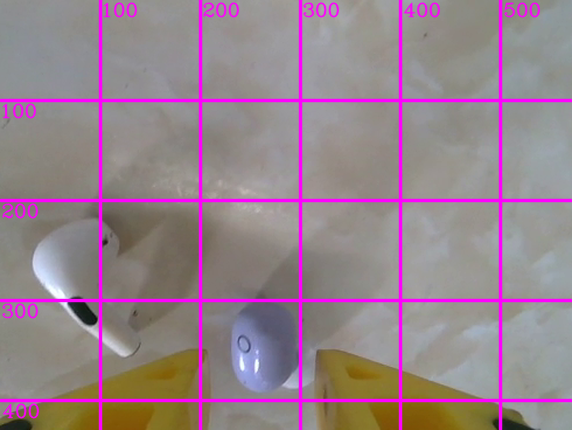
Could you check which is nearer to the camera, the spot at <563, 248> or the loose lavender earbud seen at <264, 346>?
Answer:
The loose lavender earbud seen at <264, 346>.
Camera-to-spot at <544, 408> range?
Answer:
0.181 m.
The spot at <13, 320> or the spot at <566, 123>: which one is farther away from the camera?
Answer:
The spot at <566, 123>.
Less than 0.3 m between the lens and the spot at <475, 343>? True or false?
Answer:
True.
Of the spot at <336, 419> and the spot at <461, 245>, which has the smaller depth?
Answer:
The spot at <336, 419>.
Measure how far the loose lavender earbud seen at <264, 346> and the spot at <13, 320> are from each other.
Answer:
0.054 m.
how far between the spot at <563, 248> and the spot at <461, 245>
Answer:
0.048 m.
